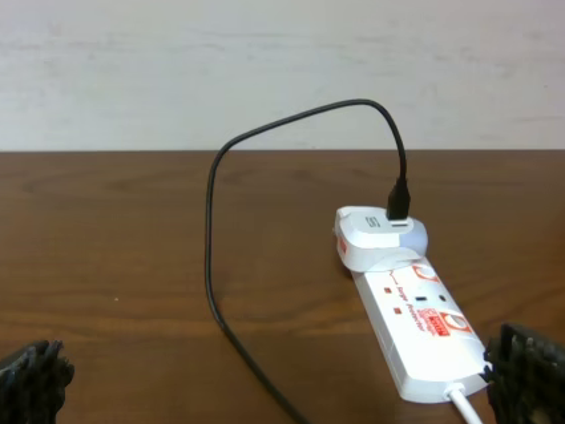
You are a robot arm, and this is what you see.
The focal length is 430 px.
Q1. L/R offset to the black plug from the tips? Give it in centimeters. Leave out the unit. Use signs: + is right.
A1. 10.6

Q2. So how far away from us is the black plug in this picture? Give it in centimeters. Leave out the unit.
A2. 34.5

